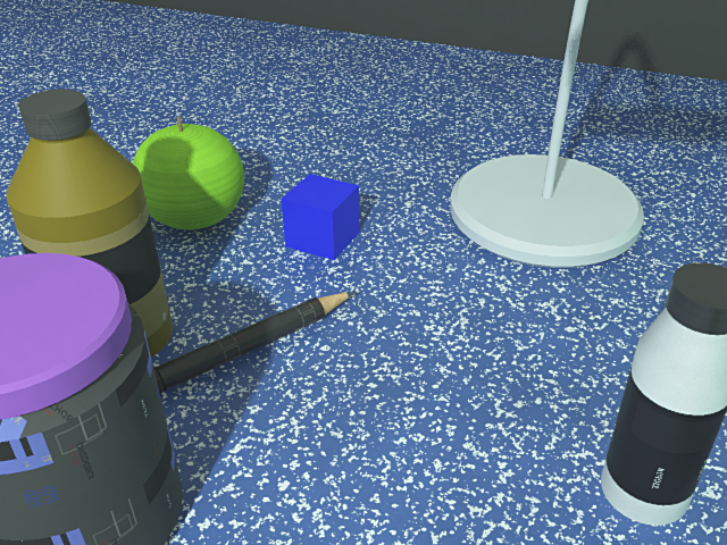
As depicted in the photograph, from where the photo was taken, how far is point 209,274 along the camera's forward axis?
0.51 metres

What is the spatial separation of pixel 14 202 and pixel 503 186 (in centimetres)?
33.4

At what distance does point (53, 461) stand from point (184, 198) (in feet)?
0.87

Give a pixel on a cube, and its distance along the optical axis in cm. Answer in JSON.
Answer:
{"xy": [320, 216], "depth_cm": 50.0}

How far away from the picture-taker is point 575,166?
58.6 cm

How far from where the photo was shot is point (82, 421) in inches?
10.55

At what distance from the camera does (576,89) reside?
0.76 metres

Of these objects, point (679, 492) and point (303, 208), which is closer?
point (679, 492)

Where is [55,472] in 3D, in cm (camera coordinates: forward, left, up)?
(27.2, 10.9, -7.1)

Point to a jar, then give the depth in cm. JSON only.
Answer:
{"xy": [46, 408], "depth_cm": 26.2}

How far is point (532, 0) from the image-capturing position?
79.8cm

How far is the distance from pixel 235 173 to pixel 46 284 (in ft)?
0.80

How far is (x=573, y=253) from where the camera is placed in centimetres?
49.6

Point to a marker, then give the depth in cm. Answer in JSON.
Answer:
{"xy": [244, 341], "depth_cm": 43.3}

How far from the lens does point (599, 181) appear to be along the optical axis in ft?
1.86

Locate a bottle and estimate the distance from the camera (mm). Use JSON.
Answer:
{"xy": [677, 395], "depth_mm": 295}

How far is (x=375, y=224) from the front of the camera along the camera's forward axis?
55.3 cm

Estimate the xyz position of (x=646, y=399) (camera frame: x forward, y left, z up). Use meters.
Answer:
(0.307, -0.119, -0.053)

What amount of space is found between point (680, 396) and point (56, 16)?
2.921 ft
